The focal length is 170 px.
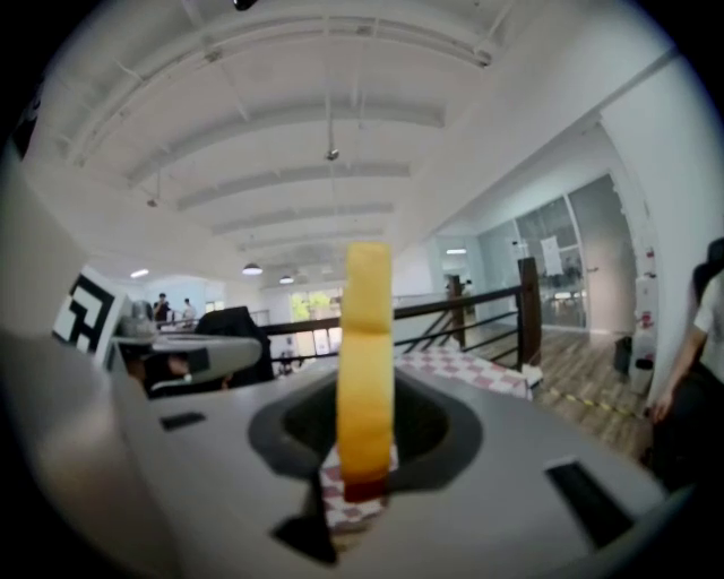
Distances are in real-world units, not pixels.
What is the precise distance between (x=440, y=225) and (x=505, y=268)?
2.309 metres

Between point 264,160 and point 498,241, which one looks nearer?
point 264,160

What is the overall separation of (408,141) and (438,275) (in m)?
3.006

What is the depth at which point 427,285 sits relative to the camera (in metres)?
4.189

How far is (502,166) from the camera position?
1.329 metres

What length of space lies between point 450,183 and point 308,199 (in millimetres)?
3545

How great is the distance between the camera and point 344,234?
6516mm

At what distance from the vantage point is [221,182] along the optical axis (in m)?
2.762

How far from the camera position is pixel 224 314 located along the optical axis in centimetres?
78.4

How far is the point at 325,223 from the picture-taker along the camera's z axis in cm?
549.8

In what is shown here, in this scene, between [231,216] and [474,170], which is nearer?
[474,170]

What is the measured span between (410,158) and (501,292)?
3360 millimetres

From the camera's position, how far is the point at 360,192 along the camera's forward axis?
425.5 centimetres

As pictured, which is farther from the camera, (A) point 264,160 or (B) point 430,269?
(B) point 430,269

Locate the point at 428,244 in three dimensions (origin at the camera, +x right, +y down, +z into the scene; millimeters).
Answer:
(1568, -1016, 4013)

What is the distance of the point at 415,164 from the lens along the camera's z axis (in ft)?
10.622

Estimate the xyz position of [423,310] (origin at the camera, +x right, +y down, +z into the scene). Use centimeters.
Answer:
(41.2, 17.4, 115.0)

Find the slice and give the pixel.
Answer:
(367,361)
